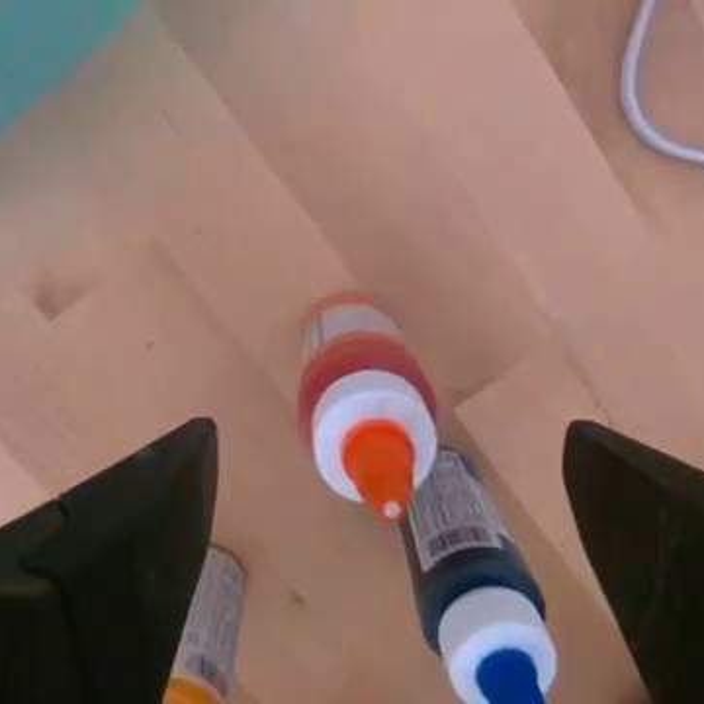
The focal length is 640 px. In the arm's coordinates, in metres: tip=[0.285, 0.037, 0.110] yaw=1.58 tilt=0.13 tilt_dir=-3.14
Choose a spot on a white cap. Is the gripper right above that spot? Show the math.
White cap: at (491, 622)
Going straight down, the gripper lands at: (387, 407)
Gap right in the image: about 0.027 m
Gap up in the image: about -0.057 m
Image right, in the arm's axes = (cos(yaw), sin(yaw)) = (cos(1.58), sin(1.58)) = (-0.009, 1.000)
Image up, in the arm's axes = (-sin(yaw), cos(yaw)) = (-1.000, -0.009)
Move = gap right * image right + gap up * image up = 0.027 * (-0.009, 1.000) + (-0.057) * (-1.000, -0.009) = (0.057, 0.028) m
New position = tip + move = (0.285, 0.037) + (0.057, 0.028) = (0.342, 0.065) m
Length of the move = sqrt(0.057^2 + 0.028^2) = 0.064 m
Lined up (within 0.02 m)? 0.064 >= 0.02, so no
